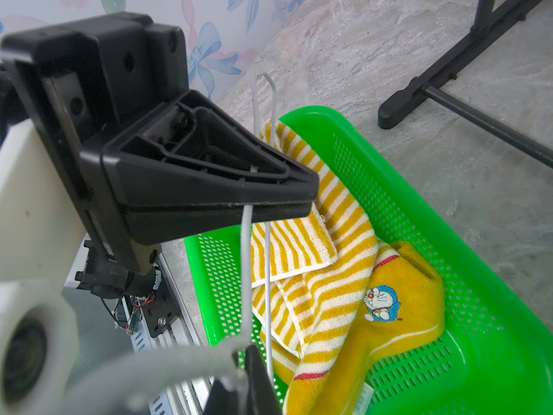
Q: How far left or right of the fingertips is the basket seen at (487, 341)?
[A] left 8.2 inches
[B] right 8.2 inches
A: [B]
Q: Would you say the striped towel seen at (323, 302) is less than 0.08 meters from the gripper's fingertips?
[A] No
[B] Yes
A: [A]
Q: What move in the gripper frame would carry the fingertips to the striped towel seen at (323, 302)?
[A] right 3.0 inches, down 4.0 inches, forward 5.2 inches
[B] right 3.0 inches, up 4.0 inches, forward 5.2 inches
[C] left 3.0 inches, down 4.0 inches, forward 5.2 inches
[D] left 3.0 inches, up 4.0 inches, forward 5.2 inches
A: [A]
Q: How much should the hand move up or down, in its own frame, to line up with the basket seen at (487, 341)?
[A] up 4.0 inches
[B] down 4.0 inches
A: [B]
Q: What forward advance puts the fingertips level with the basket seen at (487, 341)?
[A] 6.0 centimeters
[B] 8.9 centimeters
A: [B]
